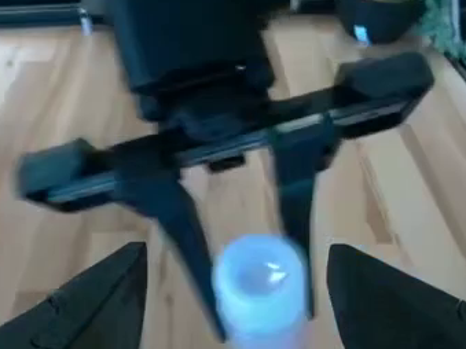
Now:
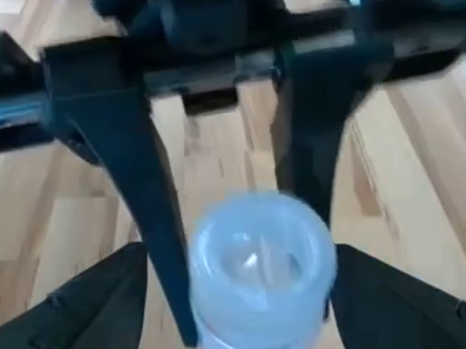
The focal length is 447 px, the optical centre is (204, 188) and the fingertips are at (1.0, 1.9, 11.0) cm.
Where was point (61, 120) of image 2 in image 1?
[125, 195]
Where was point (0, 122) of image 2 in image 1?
[78, 195]
